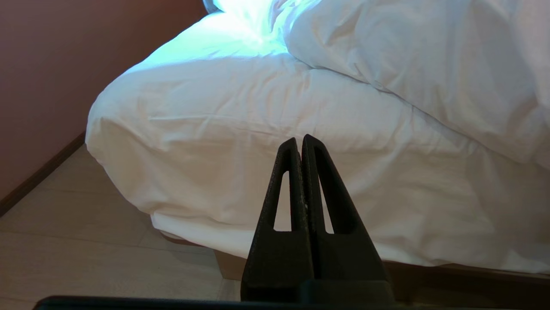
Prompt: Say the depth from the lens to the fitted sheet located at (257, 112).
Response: around 41.8 cm

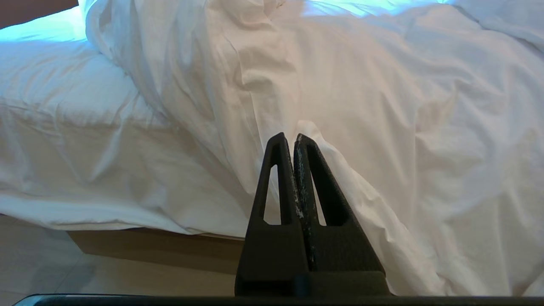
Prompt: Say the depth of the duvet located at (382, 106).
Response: around 34.5 cm

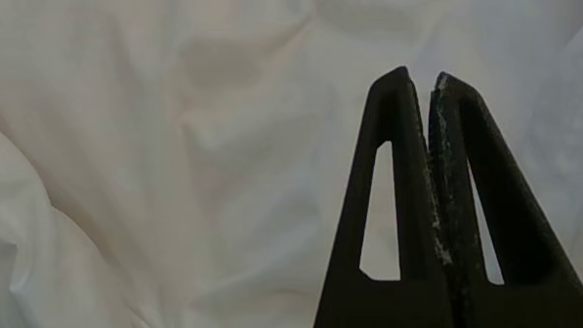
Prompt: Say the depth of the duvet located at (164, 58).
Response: around 31.3 cm

